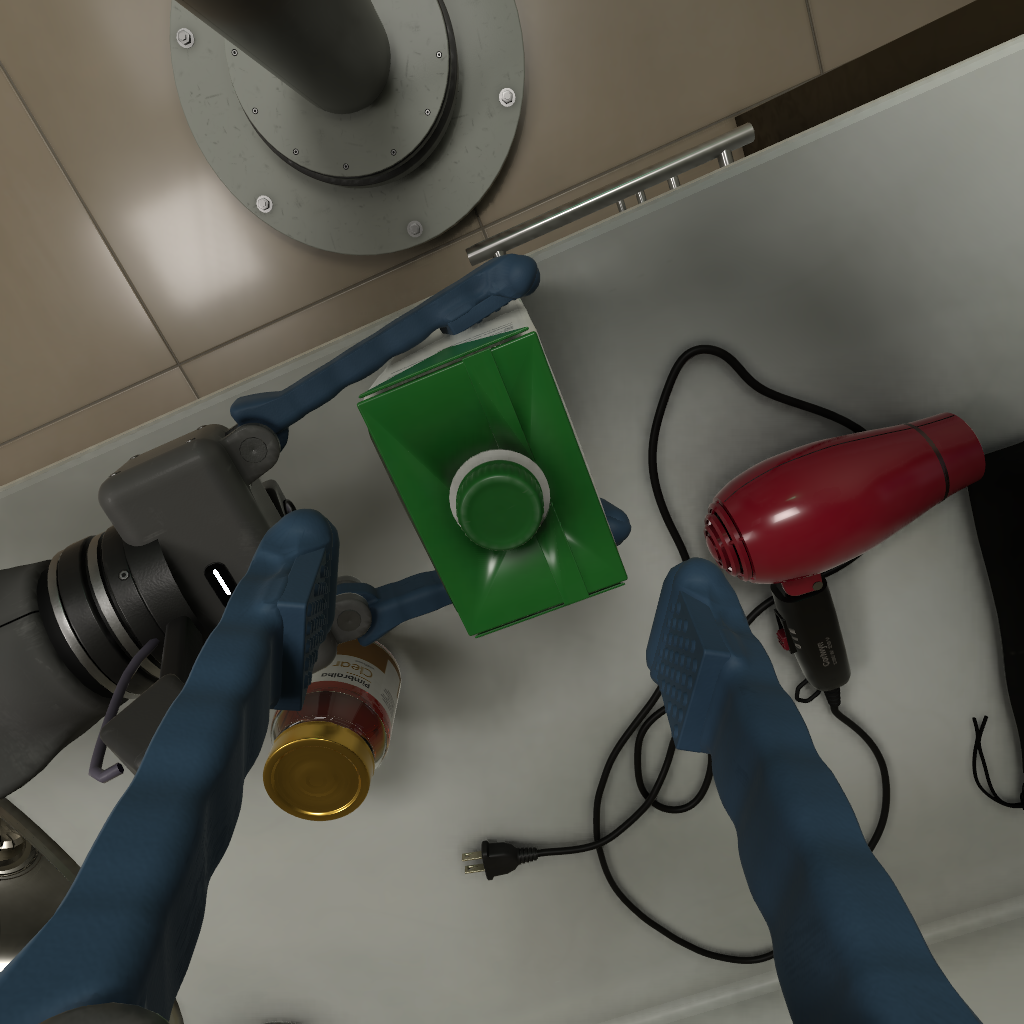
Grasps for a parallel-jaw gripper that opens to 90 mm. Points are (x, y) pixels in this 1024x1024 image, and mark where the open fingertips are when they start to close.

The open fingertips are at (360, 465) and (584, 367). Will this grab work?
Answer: Yes

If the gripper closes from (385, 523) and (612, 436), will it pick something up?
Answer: Yes

